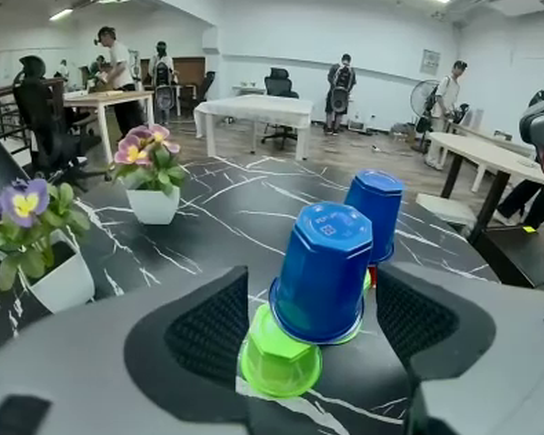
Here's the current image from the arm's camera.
Query: Tell me the distance between the camera and the point at (x=434, y=172). I need it in metres. Answer in a sentence.
Result: Seen from the camera, the point at (x=434, y=172) lies at a depth of 2.49 meters.
Query: Tell me the distance between the camera and the blue cup at (x=324, y=274). I need it in metres. Answer in a sentence.
Result: Seen from the camera, the blue cup at (x=324, y=274) lies at a depth of 0.11 meters.
Query: Tell me the distance between the camera and the point at (x=294, y=207). I need it in metres. Answer in a sentence.
Result: Seen from the camera, the point at (x=294, y=207) lies at a depth of 0.41 meters.
Query: Tell me the distance between the camera and the green cup at (x=280, y=357). I need it in metres. Answer in a sentence.
Result: Seen from the camera, the green cup at (x=280, y=357) lies at a depth of 0.13 meters.
